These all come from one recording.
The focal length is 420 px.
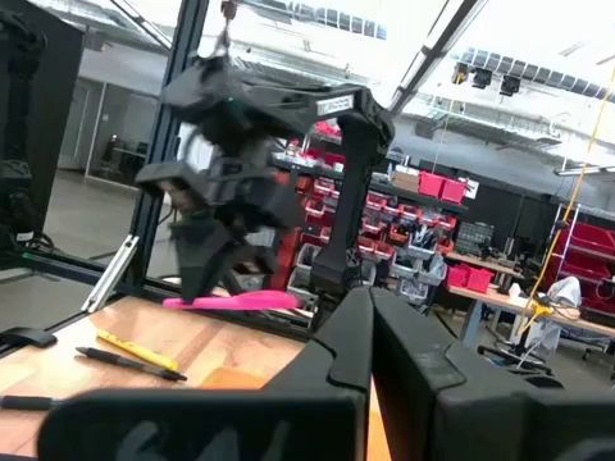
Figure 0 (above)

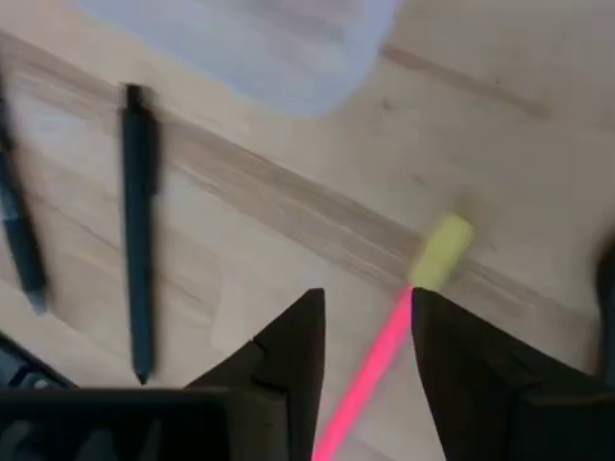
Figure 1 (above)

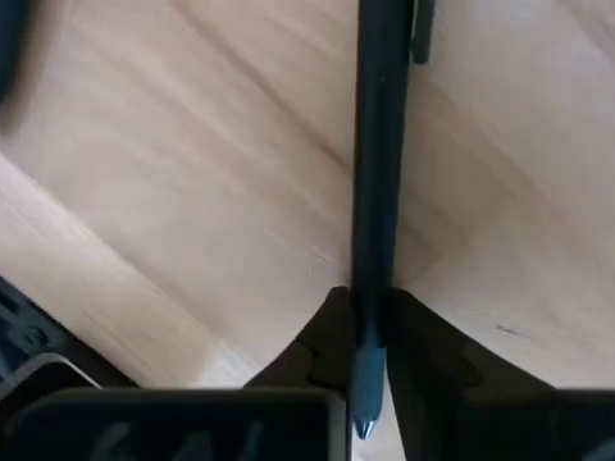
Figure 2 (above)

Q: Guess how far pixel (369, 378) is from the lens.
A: 10.7 cm
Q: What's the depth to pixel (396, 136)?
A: 8.5 cm
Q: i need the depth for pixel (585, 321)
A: 9.6 cm
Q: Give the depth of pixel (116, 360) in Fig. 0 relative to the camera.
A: 52.1 cm
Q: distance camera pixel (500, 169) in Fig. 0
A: 451.1 cm
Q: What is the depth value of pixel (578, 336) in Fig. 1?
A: 11.7 cm
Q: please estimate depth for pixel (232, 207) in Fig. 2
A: 10.5 cm
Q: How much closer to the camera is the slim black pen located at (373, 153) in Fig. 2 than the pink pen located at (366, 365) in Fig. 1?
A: 6.2 cm
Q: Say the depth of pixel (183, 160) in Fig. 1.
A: 15.7 cm
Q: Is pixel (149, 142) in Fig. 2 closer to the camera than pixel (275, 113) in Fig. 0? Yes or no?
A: Yes
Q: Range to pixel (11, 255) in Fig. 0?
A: 77.4 cm
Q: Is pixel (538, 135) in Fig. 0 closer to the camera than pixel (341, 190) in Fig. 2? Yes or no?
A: No
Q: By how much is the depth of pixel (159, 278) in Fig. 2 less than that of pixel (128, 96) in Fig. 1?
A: 3.5 cm
